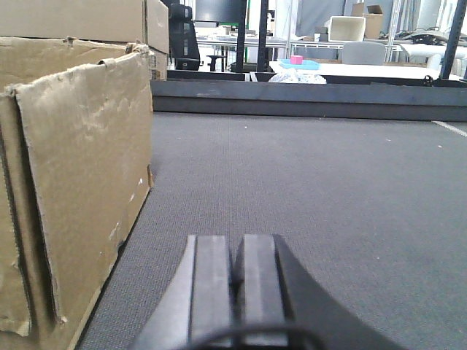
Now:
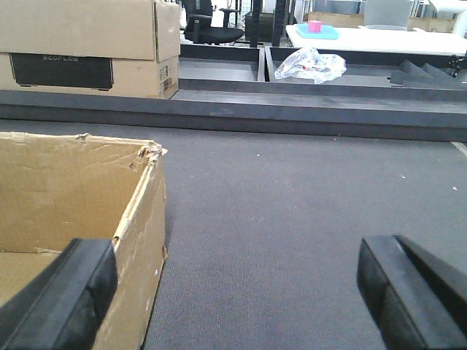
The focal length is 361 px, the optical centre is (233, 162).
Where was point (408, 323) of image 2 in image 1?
on the gripper
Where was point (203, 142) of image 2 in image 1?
[191, 119]
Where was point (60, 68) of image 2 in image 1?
hidden
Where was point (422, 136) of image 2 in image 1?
[405, 116]
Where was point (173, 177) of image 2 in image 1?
[160, 140]
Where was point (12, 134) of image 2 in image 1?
out of view
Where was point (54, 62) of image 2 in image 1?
hidden
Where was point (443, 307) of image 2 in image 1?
on the gripper
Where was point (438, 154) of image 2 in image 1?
[421, 128]
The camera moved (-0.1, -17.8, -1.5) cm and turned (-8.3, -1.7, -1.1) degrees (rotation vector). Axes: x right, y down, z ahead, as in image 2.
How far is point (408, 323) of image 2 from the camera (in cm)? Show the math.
In image 1: it moves with the camera, so can't triangulate
Estimated depth ≈ 7.6 cm
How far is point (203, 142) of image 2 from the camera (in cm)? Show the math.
In image 1: (191, 119)
Lens distortion: small
Corrected for the turn = (191, 119) rotated by (8.3, 1.7, 1.1) degrees = (202, 64)
Parallax in y = 64 - 142 = -78 px
Pixels from centre = 64 - 162 = -98 px
Depth = (focal length · move down - pixels from centre · move ahead) / parallax = (361 · (-17.8) - (-98) · (-1.5)) / (-78) = (-6425.8 - 147) / (-78) = -6572.8 / (-78) = 84.3 cm
